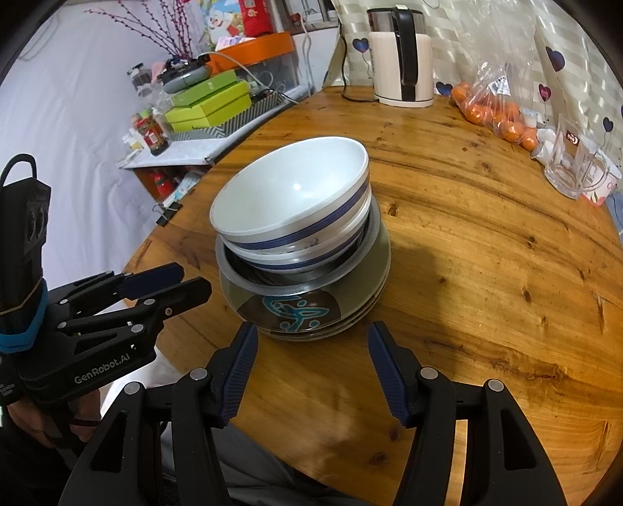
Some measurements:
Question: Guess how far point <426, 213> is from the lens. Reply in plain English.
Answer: Point <426, 213> lies at roughly 233 mm from the camera.

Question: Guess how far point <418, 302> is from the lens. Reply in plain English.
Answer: Point <418, 302> lies at roughly 184 mm from the camera.

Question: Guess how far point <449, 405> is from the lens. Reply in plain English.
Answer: Point <449, 405> lies at roughly 55 mm from the camera.

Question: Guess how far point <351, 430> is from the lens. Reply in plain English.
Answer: Point <351, 430> lies at roughly 140 mm from the camera.

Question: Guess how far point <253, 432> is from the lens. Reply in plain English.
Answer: Point <253, 432> lies at roughly 151 mm from the camera.

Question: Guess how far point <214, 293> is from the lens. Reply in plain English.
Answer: Point <214, 293> lies at roughly 235 mm from the camera.

